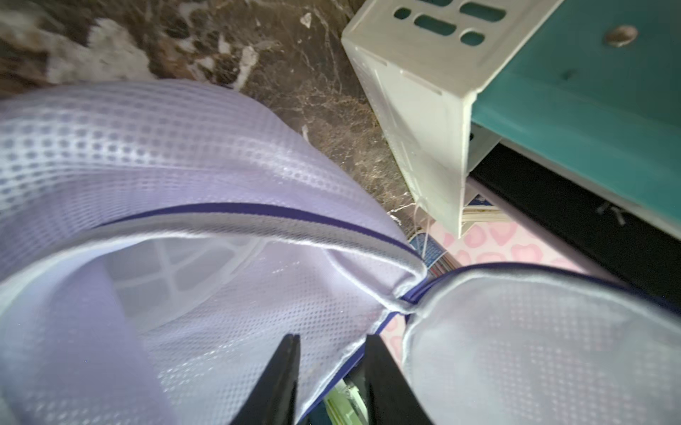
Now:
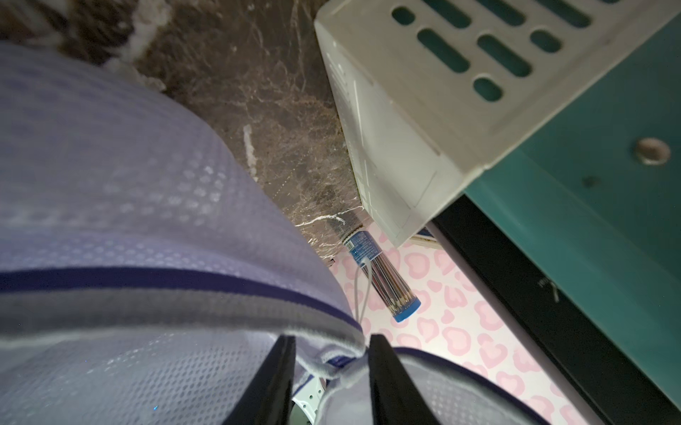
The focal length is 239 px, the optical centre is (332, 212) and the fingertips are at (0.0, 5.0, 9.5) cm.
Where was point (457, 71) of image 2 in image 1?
[447, 34]
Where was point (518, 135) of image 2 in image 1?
[501, 61]
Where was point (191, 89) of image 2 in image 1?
[269, 103]
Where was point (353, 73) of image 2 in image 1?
[372, 64]
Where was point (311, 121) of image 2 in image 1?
[351, 117]
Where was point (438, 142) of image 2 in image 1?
[438, 84]
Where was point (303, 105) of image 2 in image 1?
[342, 104]
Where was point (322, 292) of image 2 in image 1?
[370, 222]
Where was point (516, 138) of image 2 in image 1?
[500, 63]
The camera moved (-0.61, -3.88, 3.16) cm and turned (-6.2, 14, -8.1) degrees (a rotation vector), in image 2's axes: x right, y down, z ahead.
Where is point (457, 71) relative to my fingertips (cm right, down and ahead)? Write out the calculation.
Same point in image 1: (447, 34)
Lens distortion: small, but non-square pixels can throw off triangulation
Depth ≈ 8.7 cm
Right of the camera ≈ 4.6 cm
Down from the camera ≈ -4.8 cm
Offset = (right, down, depth) - fingertips = (4.6, -4.8, 8.7) - (0.0, 5.0, 9.5) = (4.6, -9.8, -0.8) cm
Is that point where the fingertips would close? no
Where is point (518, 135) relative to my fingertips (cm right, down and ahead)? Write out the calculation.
Same point in image 1: (501, 61)
Lens distortion: small, but non-square pixels can throw off triangulation
Depth ≈ 7.7 cm
Right of the camera ≈ 6.0 cm
Down from the camera ≈ -2.3 cm
Offset = (right, down, depth) - fingertips = (6.0, -2.3, 7.7) - (0.0, 5.0, 9.5) = (6.0, -7.3, -1.8) cm
Is that point where the fingertips would close? no
